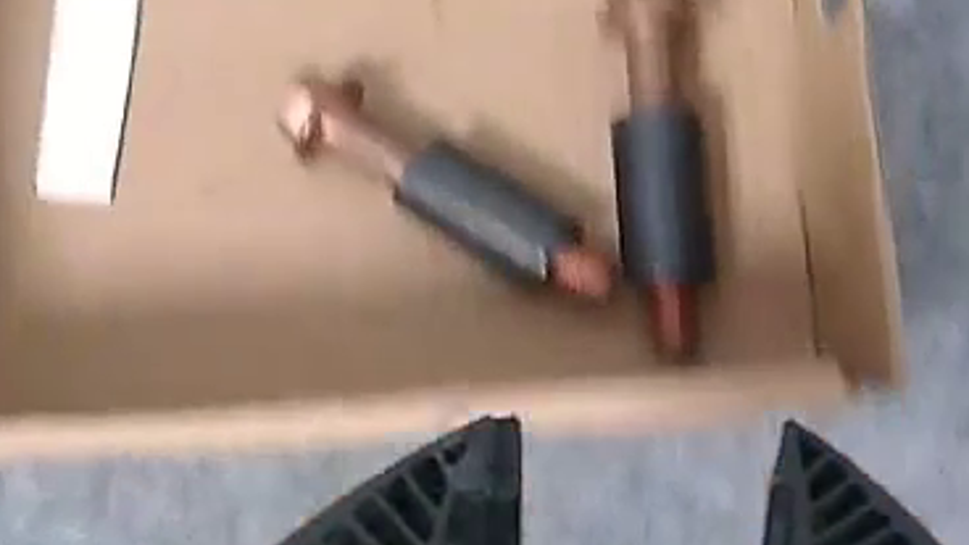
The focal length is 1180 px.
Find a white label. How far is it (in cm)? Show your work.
Location: (96, 19)
Edges: (48, 78), (126, 88)
Size in the image = sqrt((126 - 48)**2 + (88 - 78)**2) = 79 px
Actual size ~ 1.7 cm
Distance from the camera = focal length * actual size / size in the image = 1180 * 1.7 / 79 = 25.4 cm
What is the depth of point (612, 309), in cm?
23.7
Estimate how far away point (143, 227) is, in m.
0.25
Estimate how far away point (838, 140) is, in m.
0.20
